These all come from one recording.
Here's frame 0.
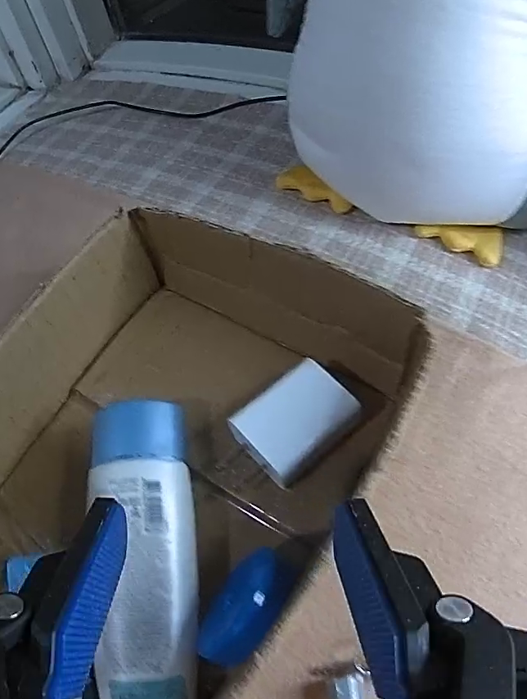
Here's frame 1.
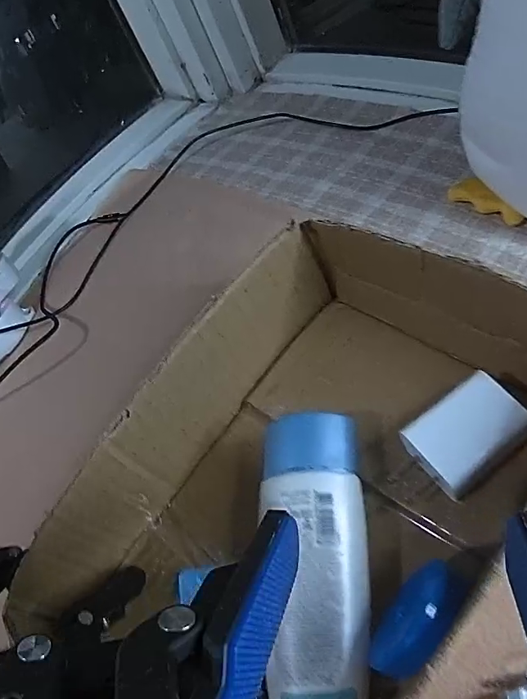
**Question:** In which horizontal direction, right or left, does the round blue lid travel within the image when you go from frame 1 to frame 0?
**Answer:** left

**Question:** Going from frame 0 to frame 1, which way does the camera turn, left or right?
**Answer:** left

